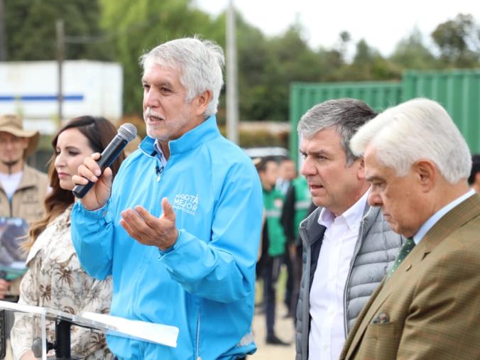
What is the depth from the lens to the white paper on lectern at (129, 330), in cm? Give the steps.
Edges: (82, 317), (178, 337)
Physical span across the view ~ 33.3 cm
Span in the image = sqrt((178 - 82)**2 + (337 - 317)**2) = 98 px
Focal length ~ 830 px
Depth = focal length * physical span / span in the image = 830 * 33.3 / 98 = 282.0 cm
